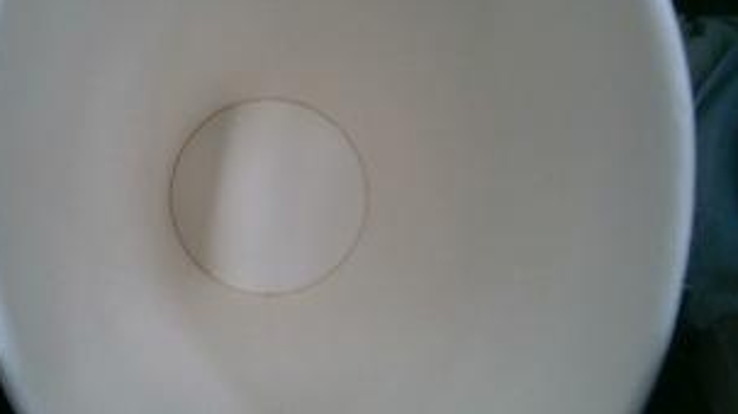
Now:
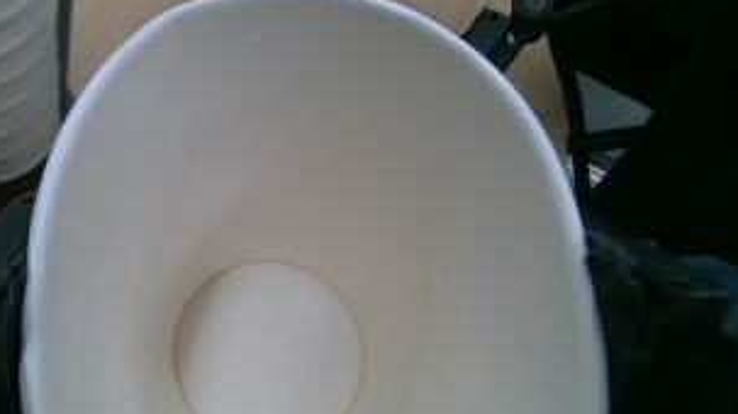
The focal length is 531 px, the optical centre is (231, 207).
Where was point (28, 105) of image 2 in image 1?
out of view
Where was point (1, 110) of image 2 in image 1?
out of view
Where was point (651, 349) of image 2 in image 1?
on the gripper
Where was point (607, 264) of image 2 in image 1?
on the gripper
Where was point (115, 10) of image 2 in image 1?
out of view
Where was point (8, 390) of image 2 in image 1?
on the gripper
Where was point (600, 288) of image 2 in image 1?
on the gripper
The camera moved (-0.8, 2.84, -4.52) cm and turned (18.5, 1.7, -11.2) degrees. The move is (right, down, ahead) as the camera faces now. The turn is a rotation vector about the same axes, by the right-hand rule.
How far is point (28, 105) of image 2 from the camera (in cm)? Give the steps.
In image 1: out of view, so can't triangulate
Depth by eye ≈ 21.2 cm
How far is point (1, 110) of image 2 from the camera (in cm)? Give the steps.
In image 1: out of view, so can't triangulate
Depth by eye ≈ 20.0 cm
